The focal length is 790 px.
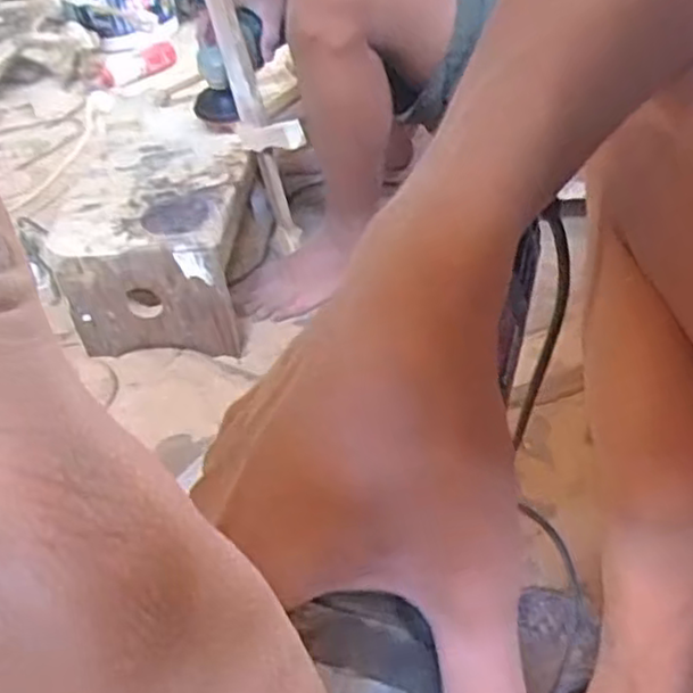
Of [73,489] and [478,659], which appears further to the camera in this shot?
[478,659]

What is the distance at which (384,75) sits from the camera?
3.187ft

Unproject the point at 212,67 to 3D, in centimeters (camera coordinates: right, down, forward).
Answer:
(-19.1, -39.3, 114.1)

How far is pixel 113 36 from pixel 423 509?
2.125 m

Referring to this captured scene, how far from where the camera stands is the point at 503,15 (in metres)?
0.267

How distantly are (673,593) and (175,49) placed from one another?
6.419ft

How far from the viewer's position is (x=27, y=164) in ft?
5.225

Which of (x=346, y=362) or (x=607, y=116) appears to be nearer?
(x=346, y=362)

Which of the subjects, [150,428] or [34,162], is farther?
[34,162]

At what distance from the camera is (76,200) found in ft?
3.530

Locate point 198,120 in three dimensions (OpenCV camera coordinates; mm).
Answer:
(-221, -335, 1193)

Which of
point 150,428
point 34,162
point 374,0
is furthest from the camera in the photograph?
point 34,162

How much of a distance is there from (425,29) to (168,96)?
904 mm

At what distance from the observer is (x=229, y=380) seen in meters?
1.056

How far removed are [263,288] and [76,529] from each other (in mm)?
1097

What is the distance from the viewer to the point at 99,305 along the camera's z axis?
1.040 metres

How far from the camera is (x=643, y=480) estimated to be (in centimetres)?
41.5

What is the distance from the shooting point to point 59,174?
1.542 meters

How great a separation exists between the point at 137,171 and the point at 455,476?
1.006 meters

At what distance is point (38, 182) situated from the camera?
1538 millimetres

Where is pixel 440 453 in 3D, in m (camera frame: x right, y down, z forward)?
(0.025, 0.028, 0.206)

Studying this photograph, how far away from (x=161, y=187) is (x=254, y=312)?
0.219 metres

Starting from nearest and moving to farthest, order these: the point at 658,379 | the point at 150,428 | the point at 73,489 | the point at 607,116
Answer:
the point at 73,489 < the point at 607,116 < the point at 658,379 < the point at 150,428
